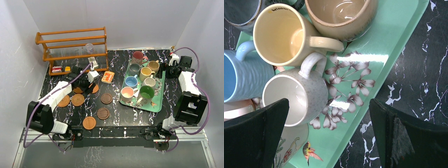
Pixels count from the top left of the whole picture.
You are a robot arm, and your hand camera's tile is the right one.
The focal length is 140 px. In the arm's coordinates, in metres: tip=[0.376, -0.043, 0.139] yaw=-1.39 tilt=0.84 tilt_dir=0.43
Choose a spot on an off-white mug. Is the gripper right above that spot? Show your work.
Off-white mug: pixel (296, 95)
Going straight down, the gripper lands at: (347, 89)
Error right in the picture ≈ -0.103 m
Error up in the picture ≈ -0.013 m
Picture right, in the arm's axes = (cos(yaw), sin(yaw)) = (cos(-1.39), sin(-1.39)) = (0.180, -0.984)
Picture up, in the arm's axes = (-sin(yaw), cos(yaw)) = (0.984, 0.180)
Move = error right * picture right + error up * picture up = -0.103 * (0.180, -0.984) + (-0.013) * (0.984, 0.180) = (-0.031, 0.099) m
Target = tip + move = (0.376, -0.043) + (-0.031, 0.099) = (0.345, 0.056) m
Distance to move = sqrt((-0.031)^2 + 0.099^2) = 0.104 m
Lined up (within 0.02 m)? 0.104 >= 0.02, so no
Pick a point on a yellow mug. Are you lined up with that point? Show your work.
Yellow mug: pixel (281, 35)
Going straight down, the gripper lands at: (347, 89)
Error right in the picture ≈ -0.106 m
Error up in the picture ≈ 0.096 m
Picture right, in the arm's axes = (cos(yaw), sin(yaw)) = (cos(-1.39), sin(-1.39)) = (0.180, -0.984)
Picture up, in the arm's axes = (-sin(yaw), cos(yaw)) = (0.984, 0.180)
Move = error right * picture right + error up * picture up = -0.106 * (0.180, -0.984) + 0.096 * (0.984, 0.180) = (0.075, 0.122) m
Target = tip + move = (0.376, -0.043) + (0.075, 0.122) = (0.451, 0.079) m
Distance to move = sqrt(0.075^2 + 0.122^2) = 0.143 m
Lined up (within 0.02 m)? 0.143 >= 0.02, so no
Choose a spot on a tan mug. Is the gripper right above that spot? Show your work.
Tan mug: pixel (341, 15)
Going straight down, the gripper lands at: (347, 89)
Error right in the picture ≈ -0.008 m
Error up in the picture ≈ 0.132 m
Picture right, in the arm's axes = (cos(yaw), sin(yaw)) = (cos(-1.39), sin(-1.39)) = (0.180, -0.984)
Picture up, in the arm's axes = (-sin(yaw), cos(yaw)) = (0.984, 0.180)
Move = error right * picture right + error up * picture up = -0.008 * (0.180, -0.984) + 0.132 * (0.984, 0.180) = (0.128, 0.032) m
Target = tip + move = (0.376, -0.043) + (0.128, 0.032) = (0.504, -0.011) m
Distance to move = sqrt(0.128^2 + 0.032^2) = 0.132 m
Lined up (within 0.02 m)? 0.132 >= 0.02, so no
